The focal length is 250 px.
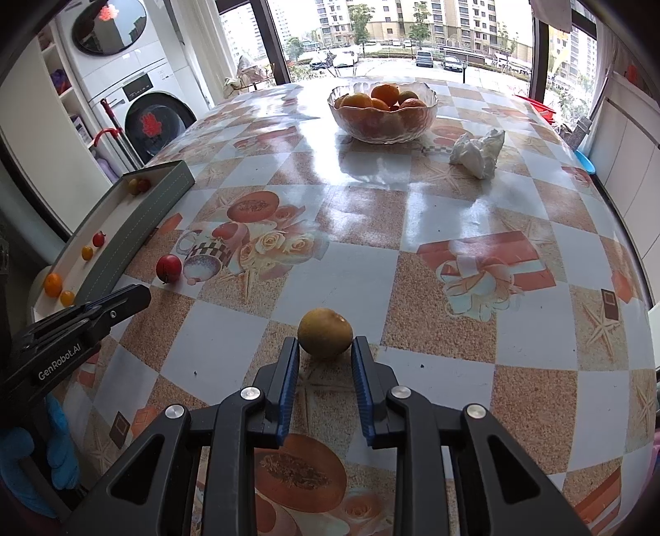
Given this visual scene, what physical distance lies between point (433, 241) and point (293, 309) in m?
0.101

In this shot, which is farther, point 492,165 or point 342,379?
point 492,165

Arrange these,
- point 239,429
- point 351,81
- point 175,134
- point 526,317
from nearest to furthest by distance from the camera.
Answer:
point 239,429 < point 526,317 < point 351,81 < point 175,134

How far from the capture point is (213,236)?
0.662ft

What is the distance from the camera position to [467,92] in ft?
1.034

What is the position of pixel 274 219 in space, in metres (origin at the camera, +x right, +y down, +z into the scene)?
(-0.039, -0.050, 0.198)

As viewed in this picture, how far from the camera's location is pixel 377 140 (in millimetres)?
227

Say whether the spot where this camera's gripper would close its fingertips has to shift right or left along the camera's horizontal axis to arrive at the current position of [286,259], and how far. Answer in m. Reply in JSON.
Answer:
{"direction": "left", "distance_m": 0.026}

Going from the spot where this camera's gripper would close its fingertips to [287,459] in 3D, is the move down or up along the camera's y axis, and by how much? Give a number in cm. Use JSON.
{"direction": "down", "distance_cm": 5.1}

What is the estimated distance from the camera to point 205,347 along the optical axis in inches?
5.74

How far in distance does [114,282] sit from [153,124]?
110.1 cm

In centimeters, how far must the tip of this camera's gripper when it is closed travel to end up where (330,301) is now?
3.1

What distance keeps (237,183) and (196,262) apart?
0.105 m

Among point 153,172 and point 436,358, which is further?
point 153,172

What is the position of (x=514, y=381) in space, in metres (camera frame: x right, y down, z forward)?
(0.101, 0.053, 0.099)

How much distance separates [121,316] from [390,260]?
187 millimetres

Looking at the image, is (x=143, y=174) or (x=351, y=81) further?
(x=351, y=81)

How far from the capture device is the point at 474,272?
0.453ft

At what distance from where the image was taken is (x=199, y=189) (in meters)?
0.259

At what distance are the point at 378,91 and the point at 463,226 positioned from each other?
0.687ft

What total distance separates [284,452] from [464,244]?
16.5 centimetres

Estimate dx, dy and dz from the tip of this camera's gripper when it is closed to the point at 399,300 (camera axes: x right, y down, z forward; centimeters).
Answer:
(4.2, -2.6, 1.0)

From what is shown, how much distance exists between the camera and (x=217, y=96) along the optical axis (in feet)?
4.147

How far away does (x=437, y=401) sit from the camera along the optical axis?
0.105 m

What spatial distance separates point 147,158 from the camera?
38.89 inches

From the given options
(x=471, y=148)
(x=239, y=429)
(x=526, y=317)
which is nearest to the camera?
(x=239, y=429)

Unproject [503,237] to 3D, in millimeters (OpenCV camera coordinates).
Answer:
(129, -32, 147)
